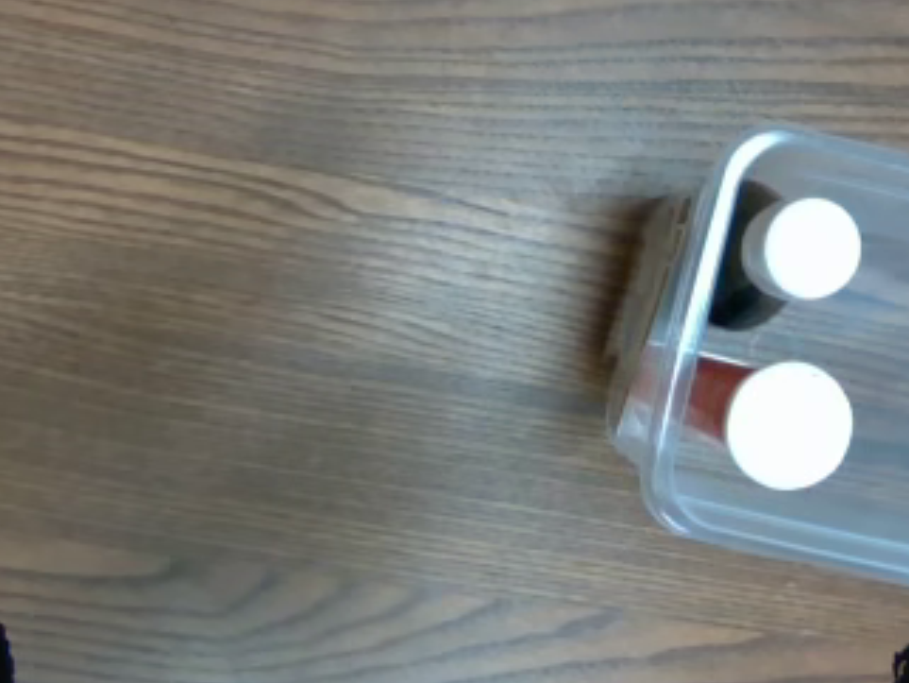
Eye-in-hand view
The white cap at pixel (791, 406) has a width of 3.4 centimeters.
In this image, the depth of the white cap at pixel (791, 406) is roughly 24.6 centimeters.
